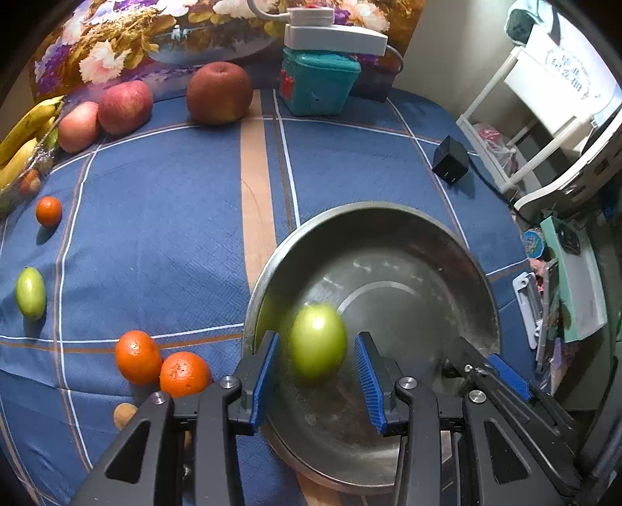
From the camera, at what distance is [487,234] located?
0.266m

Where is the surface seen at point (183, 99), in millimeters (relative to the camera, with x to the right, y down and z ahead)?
(-178, -237, 223)

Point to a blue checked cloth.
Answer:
[163,234]

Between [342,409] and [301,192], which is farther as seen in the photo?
[301,192]

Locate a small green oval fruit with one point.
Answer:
[30,293]

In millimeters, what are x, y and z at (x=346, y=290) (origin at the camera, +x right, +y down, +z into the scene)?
(26, 14, 192)

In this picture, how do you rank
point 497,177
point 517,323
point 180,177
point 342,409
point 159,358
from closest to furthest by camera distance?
point 159,358
point 342,409
point 180,177
point 517,323
point 497,177

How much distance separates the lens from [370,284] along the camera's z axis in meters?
0.198

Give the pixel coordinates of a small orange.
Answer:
(49, 211)

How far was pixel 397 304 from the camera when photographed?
7.83 inches

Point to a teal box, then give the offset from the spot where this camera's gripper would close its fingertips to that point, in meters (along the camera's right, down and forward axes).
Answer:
(317, 88), offset (0.004, -0.246, 0.081)

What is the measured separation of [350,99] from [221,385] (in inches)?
15.17

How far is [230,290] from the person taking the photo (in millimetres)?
166

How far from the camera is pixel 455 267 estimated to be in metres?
0.206

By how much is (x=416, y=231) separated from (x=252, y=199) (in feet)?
0.487

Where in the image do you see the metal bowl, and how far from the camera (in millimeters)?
(459, 249), 199 millimeters

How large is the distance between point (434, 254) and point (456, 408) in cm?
17.4

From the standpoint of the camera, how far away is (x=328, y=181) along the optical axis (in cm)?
21.8

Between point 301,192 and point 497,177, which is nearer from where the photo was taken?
point 301,192

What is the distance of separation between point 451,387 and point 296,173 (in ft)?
0.832

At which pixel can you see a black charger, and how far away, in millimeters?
(451, 160), 245 millimeters

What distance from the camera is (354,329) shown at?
18.3cm

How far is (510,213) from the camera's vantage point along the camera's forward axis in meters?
0.312
